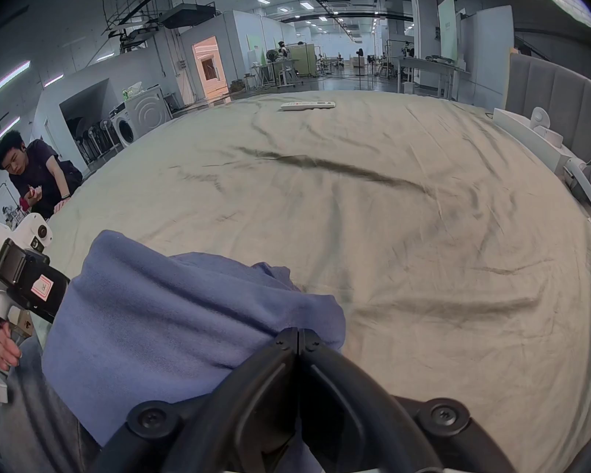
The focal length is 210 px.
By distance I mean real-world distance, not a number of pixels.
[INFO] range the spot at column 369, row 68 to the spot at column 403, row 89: 3108 millimetres
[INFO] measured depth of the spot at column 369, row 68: 4582 millimetres
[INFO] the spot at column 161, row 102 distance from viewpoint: 1991 millimetres
